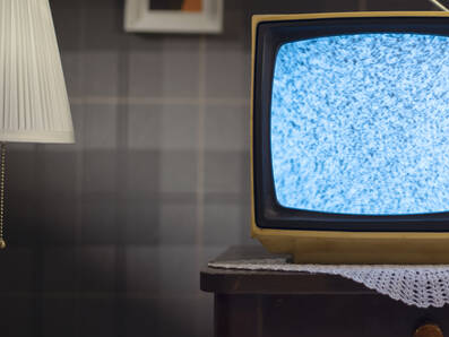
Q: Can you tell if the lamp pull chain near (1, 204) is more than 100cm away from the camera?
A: yes
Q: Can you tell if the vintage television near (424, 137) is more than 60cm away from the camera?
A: yes
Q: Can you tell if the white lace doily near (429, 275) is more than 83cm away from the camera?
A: yes
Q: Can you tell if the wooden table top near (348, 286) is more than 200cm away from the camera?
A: no
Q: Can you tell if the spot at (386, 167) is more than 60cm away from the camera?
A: yes
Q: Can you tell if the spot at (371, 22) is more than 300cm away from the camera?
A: no
